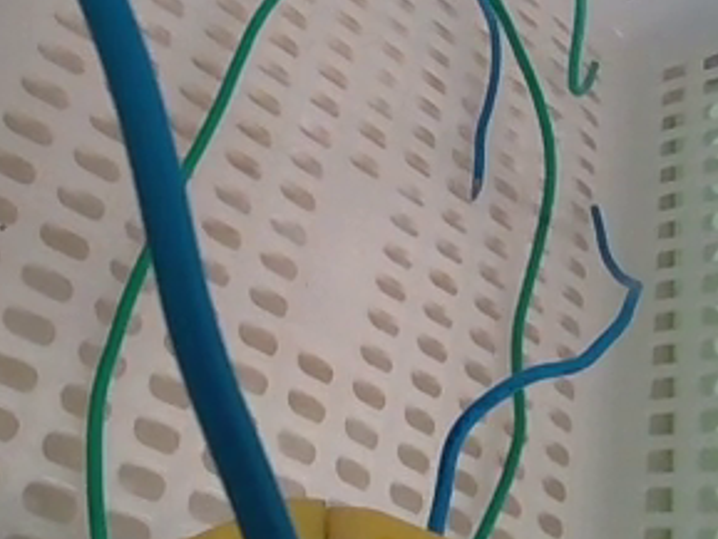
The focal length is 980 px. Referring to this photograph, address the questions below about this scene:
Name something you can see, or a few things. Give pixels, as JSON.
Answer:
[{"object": "blue cable", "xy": [132, 152]}]

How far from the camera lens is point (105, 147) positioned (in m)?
0.204

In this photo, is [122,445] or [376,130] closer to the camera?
[122,445]

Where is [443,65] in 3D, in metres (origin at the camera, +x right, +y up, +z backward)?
(0.024, 0.059, -0.283)

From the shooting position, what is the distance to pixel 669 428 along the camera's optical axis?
26.8 centimetres

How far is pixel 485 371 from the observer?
25.9 cm

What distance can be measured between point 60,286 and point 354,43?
112 millimetres

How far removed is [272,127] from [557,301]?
10.2cm

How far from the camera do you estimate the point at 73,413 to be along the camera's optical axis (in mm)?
185

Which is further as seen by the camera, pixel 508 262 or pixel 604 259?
pixel 604 259

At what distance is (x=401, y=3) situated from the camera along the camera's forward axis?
279mm

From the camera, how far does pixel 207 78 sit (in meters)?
0.226

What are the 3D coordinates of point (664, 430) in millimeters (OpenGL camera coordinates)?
(82, -43, -269)

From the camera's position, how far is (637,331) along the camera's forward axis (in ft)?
0.944

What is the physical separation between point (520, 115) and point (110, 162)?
14.2cm

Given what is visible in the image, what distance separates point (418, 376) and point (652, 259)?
95 mm

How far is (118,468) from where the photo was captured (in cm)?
18.8

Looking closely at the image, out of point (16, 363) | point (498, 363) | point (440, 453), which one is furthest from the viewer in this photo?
point (498, 363)
